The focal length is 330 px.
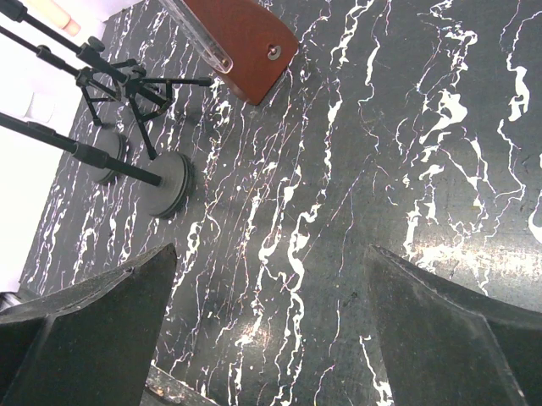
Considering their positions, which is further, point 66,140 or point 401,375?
point 66,140

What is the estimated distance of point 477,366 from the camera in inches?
2.62

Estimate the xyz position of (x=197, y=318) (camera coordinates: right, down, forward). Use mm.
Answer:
(-95, 144, 426)

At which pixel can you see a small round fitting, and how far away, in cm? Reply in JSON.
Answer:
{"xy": [273, 52], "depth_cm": 43.2}

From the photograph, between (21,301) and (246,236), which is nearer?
(246,236)

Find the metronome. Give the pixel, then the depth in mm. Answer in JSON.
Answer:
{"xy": [246, 38], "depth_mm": 405}

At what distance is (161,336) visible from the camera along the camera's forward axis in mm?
453

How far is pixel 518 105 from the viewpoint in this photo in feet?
0.93

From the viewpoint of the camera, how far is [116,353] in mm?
93

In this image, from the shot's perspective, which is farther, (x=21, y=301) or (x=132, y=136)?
(x=21, y=301)

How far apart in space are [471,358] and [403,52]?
1.212 feet

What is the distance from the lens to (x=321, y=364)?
322mm

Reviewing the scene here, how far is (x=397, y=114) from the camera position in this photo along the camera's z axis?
0.34 m

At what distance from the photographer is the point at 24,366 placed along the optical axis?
59 millimetres

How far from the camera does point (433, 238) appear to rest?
296 millimetres

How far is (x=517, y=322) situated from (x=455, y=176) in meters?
0.27

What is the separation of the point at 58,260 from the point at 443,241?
71.0cm

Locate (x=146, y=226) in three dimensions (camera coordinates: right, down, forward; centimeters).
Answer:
(-20.2, 3.2, 53.7)

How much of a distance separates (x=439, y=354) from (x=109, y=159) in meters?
0.46
